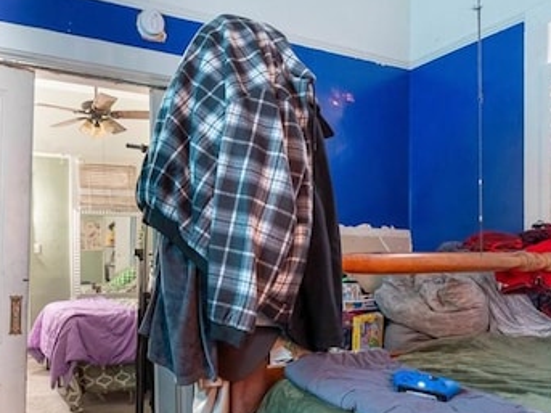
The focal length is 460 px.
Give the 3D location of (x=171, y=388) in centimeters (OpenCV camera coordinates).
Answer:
(-54, 95, 227)

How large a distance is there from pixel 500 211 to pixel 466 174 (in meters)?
0.28

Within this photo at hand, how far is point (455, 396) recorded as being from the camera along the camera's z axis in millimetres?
995

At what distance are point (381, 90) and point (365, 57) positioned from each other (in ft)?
0.73

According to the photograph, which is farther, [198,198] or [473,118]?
[473,118]

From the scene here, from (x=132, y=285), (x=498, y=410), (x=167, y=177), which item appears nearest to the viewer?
(x=498, y=410)

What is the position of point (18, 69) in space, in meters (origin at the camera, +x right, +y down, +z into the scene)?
(-1.16, -0.62, 2.00)

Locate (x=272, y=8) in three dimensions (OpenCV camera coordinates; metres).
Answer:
(-0.05, -1.03, 2.64)

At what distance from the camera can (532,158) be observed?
8.15 feet

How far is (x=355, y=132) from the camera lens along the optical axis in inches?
116

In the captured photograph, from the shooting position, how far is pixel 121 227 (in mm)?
5304

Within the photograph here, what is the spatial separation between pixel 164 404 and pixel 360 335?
1117 millimetres

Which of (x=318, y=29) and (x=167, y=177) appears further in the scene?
(x=318, y=29)

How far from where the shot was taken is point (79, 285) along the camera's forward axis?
197 inches

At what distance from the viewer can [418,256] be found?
1.55 metres

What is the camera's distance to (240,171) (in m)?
1.03

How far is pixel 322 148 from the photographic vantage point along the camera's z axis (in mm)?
1261

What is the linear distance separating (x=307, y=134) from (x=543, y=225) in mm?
1588

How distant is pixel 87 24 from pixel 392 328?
6.06 feet

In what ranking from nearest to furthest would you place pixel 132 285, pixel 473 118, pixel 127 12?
1. pixel 127 12
2. pixel 473 118
3. pixel 132 285

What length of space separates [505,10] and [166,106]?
2.15 m

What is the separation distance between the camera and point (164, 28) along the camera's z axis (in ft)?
7.52

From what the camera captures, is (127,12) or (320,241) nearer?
(320,241)
